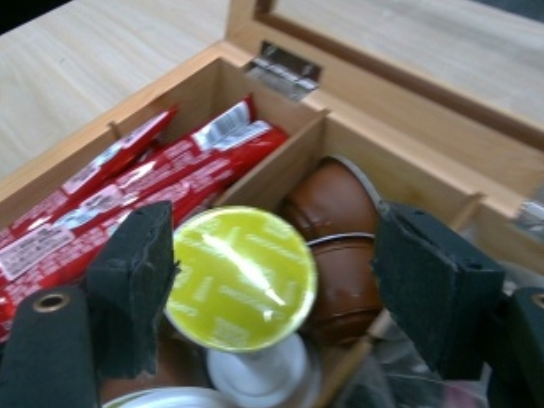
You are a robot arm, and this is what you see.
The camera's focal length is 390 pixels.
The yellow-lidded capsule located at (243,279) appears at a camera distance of 128 mm.
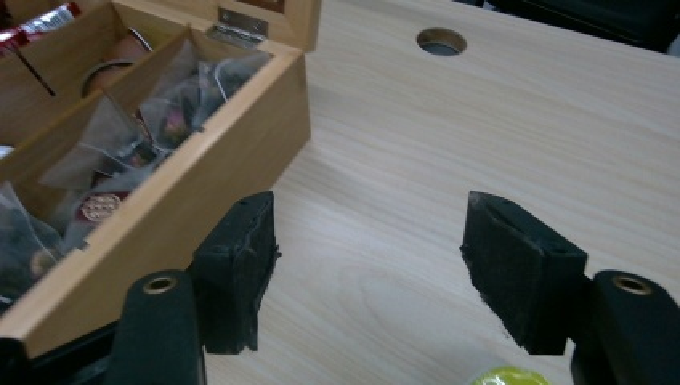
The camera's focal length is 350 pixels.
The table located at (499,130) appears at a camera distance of 274 mm.
